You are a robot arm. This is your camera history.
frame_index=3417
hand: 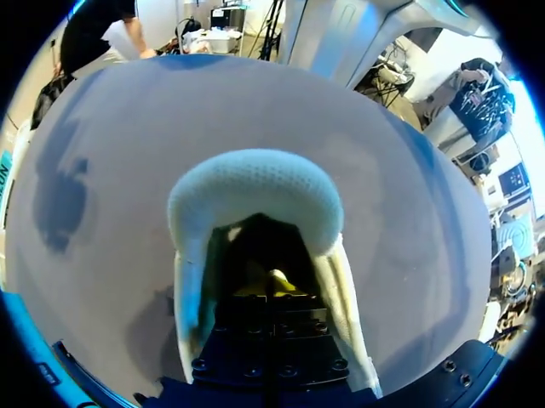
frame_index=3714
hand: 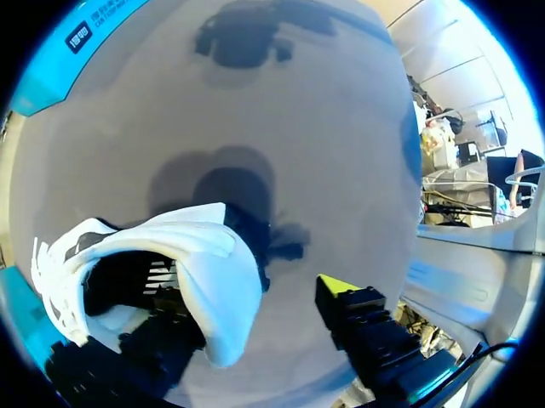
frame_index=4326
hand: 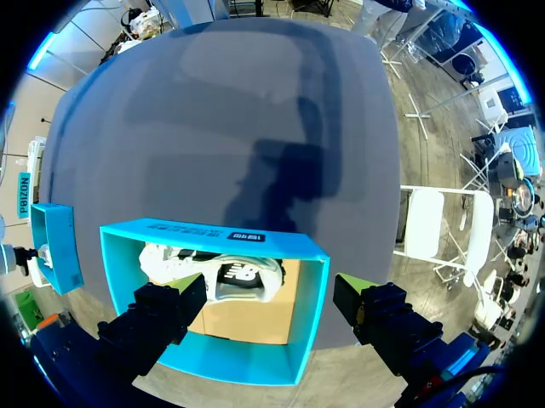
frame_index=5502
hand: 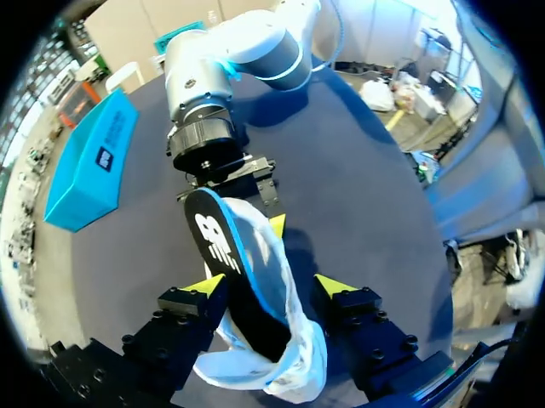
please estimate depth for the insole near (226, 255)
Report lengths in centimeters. 13.8
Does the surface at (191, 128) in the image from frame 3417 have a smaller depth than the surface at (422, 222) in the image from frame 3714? Yes
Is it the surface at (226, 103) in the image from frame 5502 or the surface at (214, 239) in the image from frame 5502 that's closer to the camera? surface at (214, 239) in the image from frame 5502
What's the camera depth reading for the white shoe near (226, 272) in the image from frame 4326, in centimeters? 30.6
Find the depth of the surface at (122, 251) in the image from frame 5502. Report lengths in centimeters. 27.4
